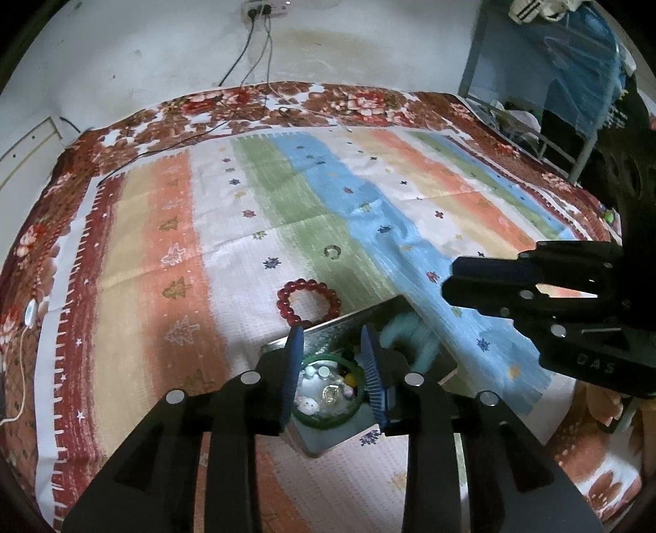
The camera sees the metal jewelry box near (336, 328) at a depth of 0.213 m.
The scene depth at the striped cloth near (369, 197) is 0.450 m.
In this image, the depth of the spot at (342, 227) is roughly 0.388 m.
Judging by eye, the spot at (242, 231) is 0.355 m from the camera.
The z-distance from the camera to the spot at (413, 284) is 0.321 m.
Of the two, the spot at (378, 99) and the spot at (456, 349), the one nearest the camera is the spot at (456, 349).
